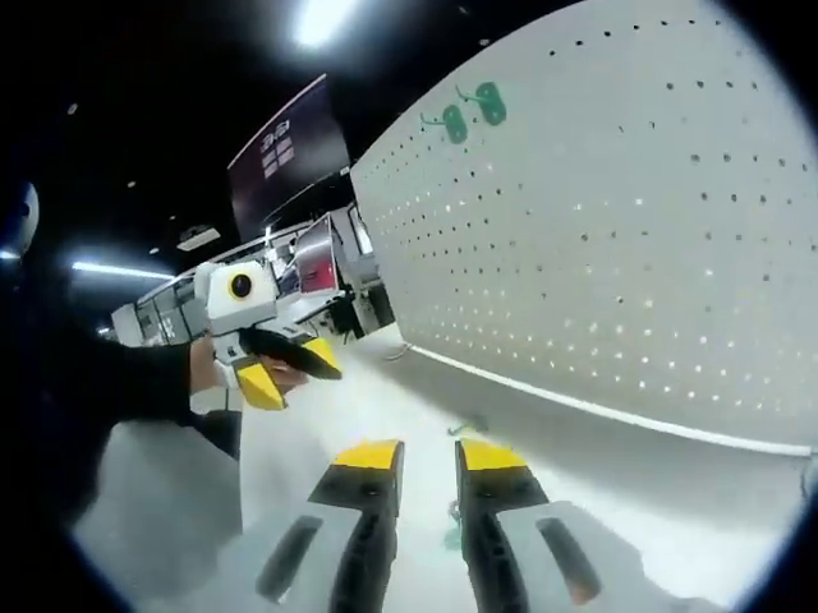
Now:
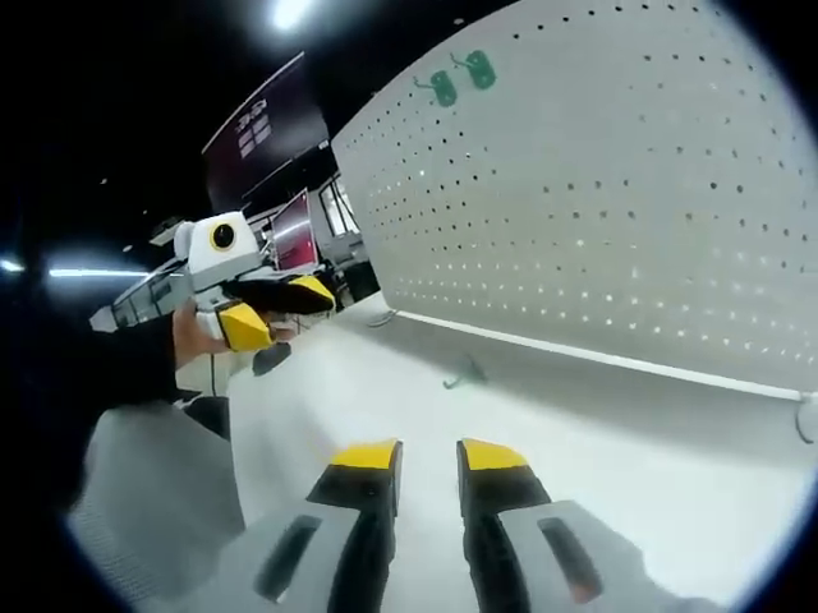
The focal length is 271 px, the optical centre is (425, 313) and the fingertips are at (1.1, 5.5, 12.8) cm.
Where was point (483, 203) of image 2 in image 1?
[495, 248]
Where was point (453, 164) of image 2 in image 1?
[464, 204]
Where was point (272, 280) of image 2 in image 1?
[286, 337]
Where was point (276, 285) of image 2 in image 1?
[290, 344]
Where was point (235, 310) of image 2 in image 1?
[250, 371]
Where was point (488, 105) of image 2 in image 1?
[500, 143]
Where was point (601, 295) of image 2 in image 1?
[611, 352]
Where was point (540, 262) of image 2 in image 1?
[551, 313]
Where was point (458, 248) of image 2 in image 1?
[469, 292]
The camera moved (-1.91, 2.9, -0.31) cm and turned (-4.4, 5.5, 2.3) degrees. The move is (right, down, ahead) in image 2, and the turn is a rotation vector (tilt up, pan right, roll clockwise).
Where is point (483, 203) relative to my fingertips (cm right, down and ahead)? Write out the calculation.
Match in image 1: (495, 248)
Lens distortion: too large to triangulate
Depth by eye ≈ 26.6 cm
Right of the camera ≈ 6.2 cm
Down from the camera ≈ -11.7 cm
From the fingertips = (right, down, depth) - fingertips = (6.2, -11.7, 26.6) - (1.1, 5.5, 12.8) = (5.1, -17.2, 13.8) cm
Between the fingers? no
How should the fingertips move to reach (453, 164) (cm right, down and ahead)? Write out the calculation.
Match in image 1: (464, 204)
Lens distortion: significant, but it mostly cancels in the depth
With the camera's turn undone = (464, 204) rotated by (4.4, -5.5, -2.3) degrees = (434, 179)
Disparity in x = 434 - 453 = -19 px
Pixels from centre = 434 - 425 = 9 px
Depth = (focal length · move right - pixels from centre · move ahead) / disparity = (271 · (-1.91) - 9 · (-0.31)) / (-19) = (-517.61 - (-2.79)) / (-19) = -514.82 / (-19) = 27.1 cm
Right of the camera ≈ 3.1 cm
Down from the camera ≈ -16.9 cm
From the fingertips = (right, down, depth) - fingertips = (3.1, -16.9, 27.1) - (1.1, 5.5, 12.8) = (2.0, -22.4, 14.3) cm
Between the fingers? no
